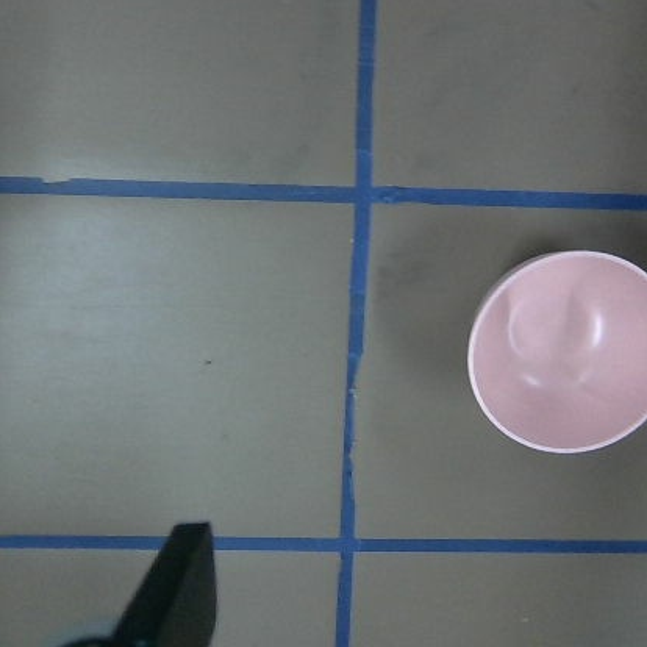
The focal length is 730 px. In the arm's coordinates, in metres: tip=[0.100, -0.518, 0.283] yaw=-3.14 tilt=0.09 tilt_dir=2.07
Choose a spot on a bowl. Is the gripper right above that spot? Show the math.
Bowl: pixel (572, 349)
Spot straight below the gripper: (379, 282)
Gap right in the picture ≈ 0.122 m
Gap up in the picture ≈ -0.046 m
Picture right, in the arm's axes = (cos(yaw), sin(yaw)) = (cos(-3.14), sin(-3.14)) = (-1.000, -0.002)
Picture up, in the arm's axes = (-sin(yaw), cos(yaw)) = (0.002, -1.000)
Move = gap right × picture right + gap up × picture up = 0.122 × (-1.000, -0.002) + (-0.046) × (0.002, -1.000) = (-0.122, 0.046) m
Target = tip + move = (0.100, -0.518) + (-0.122, 0.046) = (-0.022, -0.472) m
Length of the move = √((-0.122)² + 0.046²) = 0.130 m
Lined up (within 0.02 m)? 0.130 ≥ 0.02, so no
